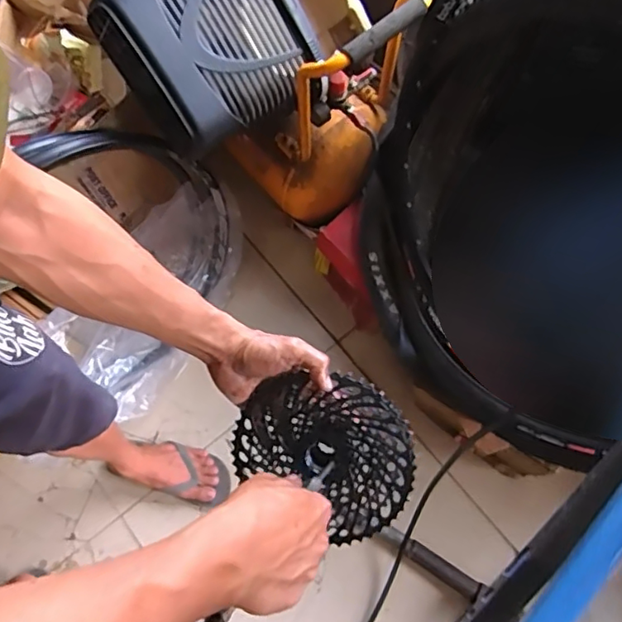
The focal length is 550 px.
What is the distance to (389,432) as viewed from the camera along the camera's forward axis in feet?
1.856

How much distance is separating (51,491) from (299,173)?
0.855 metres

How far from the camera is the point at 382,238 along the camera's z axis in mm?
1035

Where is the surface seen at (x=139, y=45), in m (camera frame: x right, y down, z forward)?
(-0.239, -0.369, 0.770)

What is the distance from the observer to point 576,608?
0.935 feet

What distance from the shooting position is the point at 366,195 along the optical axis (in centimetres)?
108.2

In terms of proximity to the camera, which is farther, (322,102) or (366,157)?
(366,157)

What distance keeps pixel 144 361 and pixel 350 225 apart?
53.5 cm

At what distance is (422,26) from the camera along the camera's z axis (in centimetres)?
79.1

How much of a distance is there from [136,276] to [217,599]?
0.262 metres

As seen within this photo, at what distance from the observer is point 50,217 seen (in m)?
0.410

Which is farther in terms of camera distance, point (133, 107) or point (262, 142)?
point (262, 142)

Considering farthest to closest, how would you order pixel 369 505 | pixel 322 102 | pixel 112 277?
pixel 322 102
pixel 369 505
pixel 112 277

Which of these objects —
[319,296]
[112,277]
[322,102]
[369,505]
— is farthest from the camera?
[319,296]

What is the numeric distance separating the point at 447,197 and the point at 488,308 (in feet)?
0.759

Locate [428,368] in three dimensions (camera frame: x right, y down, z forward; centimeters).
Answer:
(20.2, 9.9, 95.5)

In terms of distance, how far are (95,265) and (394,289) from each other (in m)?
0.668

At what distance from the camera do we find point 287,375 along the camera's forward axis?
0.583 m

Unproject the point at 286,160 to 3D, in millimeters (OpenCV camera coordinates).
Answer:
(-48, -298, 1093)

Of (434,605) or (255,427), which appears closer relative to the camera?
(255,427)

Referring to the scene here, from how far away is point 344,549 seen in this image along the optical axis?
1173mm

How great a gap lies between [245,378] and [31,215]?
0.845 feet

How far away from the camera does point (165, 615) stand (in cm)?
33.2
